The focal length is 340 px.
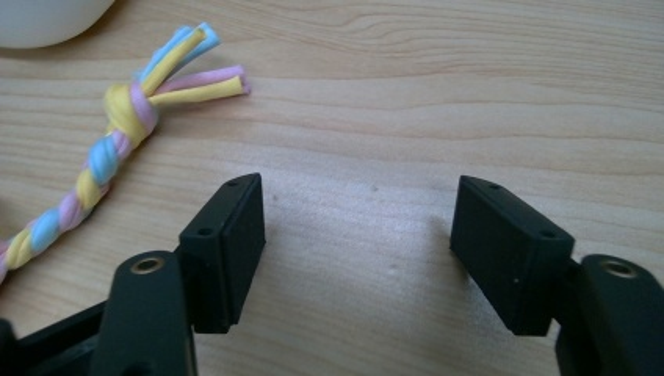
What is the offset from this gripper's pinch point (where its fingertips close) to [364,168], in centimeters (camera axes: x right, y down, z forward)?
(0.3, -1.3, 0.7)

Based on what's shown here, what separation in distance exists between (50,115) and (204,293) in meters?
0.112

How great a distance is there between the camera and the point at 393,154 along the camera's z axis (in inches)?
4.78

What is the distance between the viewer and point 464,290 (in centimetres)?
10.1

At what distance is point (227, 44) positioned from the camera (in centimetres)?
14.5

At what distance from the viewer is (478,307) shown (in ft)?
0.325

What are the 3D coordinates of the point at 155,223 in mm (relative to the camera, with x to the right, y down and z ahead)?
(-56, 11, 109)

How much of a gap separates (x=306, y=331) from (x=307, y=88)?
0.089 metres

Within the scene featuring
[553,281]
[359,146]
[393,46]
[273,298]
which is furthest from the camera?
[393,46]

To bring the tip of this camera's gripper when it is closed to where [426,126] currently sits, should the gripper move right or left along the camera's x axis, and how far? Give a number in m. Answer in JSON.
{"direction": "right", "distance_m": 0.027}

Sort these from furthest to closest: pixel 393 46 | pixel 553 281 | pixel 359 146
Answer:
pixel 393 46, pixel 359 146, pixel 553 281

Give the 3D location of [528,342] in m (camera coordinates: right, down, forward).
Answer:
(0.055, 0.044, 0.095)

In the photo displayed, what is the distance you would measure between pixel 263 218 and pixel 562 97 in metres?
0.125

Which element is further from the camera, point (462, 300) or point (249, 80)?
point (249, 80)

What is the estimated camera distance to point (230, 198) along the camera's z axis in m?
0.079

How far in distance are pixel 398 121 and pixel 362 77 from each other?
0.99 inches

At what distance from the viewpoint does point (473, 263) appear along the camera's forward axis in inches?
3.31

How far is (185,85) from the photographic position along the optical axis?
117 millimetres

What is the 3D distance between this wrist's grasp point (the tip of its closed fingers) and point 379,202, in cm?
0.7

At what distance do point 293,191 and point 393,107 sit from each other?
51mm

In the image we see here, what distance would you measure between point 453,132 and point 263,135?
0.070 metres

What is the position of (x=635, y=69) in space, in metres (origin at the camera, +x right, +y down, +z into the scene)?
(0.127, -0.049, 0.141)

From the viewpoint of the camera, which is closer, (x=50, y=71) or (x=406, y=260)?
(x=406, y=260)

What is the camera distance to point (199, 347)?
0.093 metres

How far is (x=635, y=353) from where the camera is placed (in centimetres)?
4.5

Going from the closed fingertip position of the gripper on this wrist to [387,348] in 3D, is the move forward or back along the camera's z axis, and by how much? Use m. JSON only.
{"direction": "back", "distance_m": 0.018}

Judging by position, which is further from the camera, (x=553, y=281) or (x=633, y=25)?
(x=633, y=25)
